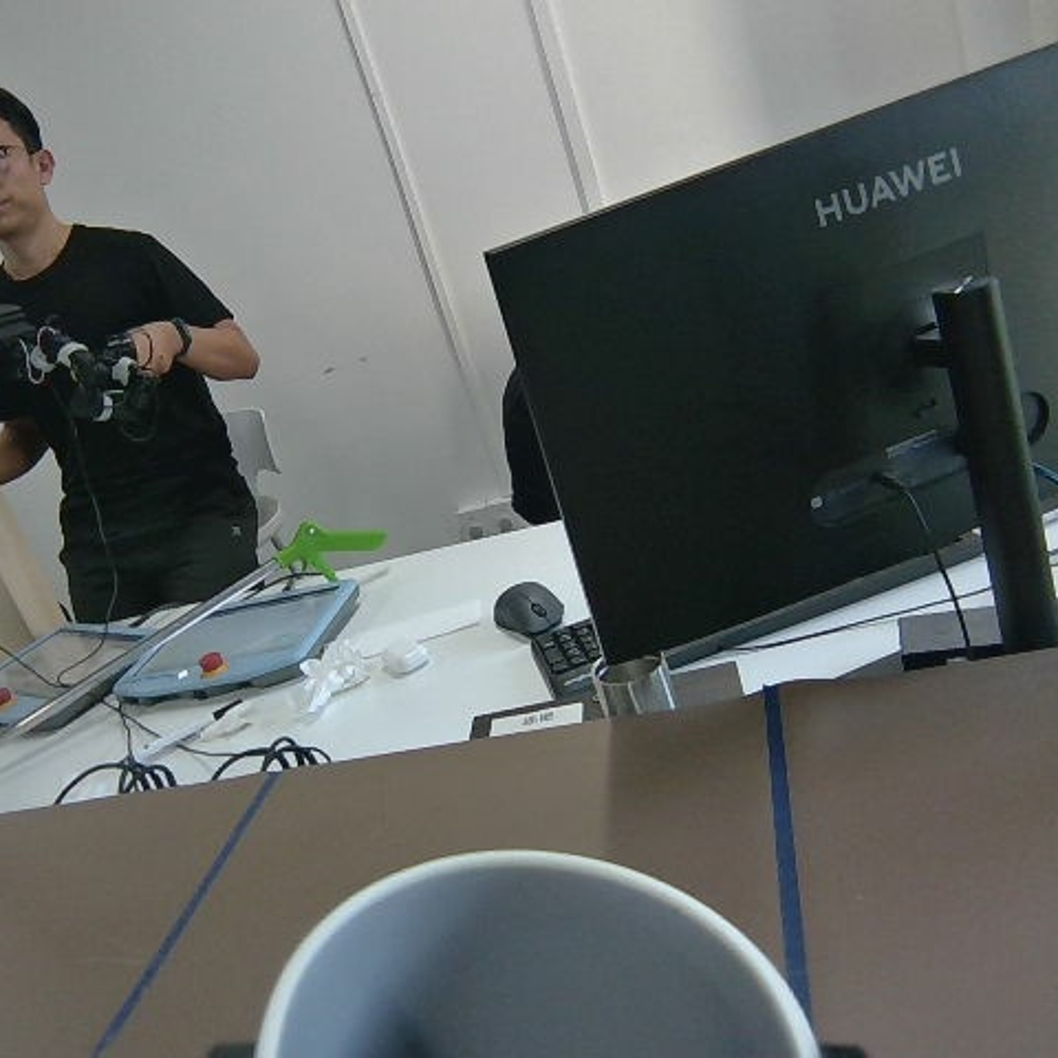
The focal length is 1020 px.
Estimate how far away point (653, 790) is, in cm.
65.8
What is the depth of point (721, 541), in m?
0.729
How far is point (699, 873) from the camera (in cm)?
57.5
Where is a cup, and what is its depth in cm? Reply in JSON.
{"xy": [516, 953], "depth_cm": 16.8}
